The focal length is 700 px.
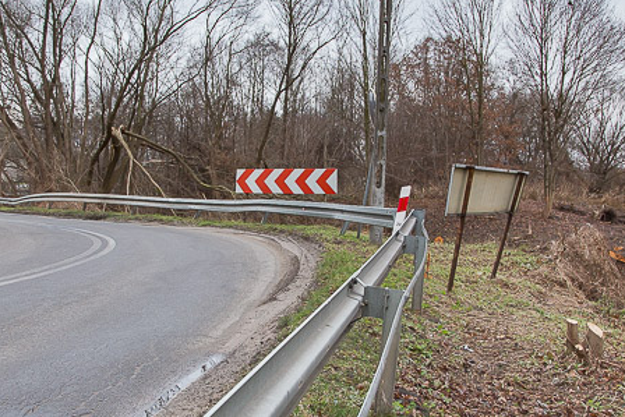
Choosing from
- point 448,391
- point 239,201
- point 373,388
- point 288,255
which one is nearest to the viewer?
point 373,388

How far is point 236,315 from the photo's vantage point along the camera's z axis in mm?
6749

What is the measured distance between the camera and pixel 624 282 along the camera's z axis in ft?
37.2

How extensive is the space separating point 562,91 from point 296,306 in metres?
22.1

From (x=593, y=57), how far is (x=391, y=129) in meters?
8.46

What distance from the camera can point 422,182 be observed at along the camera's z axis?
28.9m

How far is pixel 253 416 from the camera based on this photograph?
209 cm

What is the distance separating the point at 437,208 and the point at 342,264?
594 inches

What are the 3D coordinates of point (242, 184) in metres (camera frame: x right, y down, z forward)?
(-1.66, -0.56, 16.44)

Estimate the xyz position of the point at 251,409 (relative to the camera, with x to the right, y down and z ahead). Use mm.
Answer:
(-184, 610, 2125)

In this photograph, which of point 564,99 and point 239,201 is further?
point 564,99

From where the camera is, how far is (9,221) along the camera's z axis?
1933 cm

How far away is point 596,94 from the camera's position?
2898 centimetres

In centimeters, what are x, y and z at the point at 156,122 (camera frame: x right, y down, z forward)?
(-797, -444, 3576)

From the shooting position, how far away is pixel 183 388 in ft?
14.9

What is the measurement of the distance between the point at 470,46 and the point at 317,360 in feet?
77.9

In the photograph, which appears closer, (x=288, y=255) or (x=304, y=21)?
(x=288, y=255)

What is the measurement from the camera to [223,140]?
3447 centimetres

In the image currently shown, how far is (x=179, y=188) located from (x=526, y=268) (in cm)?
2339

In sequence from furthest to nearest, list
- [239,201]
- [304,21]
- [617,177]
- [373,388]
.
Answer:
[617,177] → [304,21] → [239,201] → [373,388]

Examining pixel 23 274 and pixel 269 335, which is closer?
pixel 269 335

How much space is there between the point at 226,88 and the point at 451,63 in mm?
11790

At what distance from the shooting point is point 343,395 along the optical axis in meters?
4.52
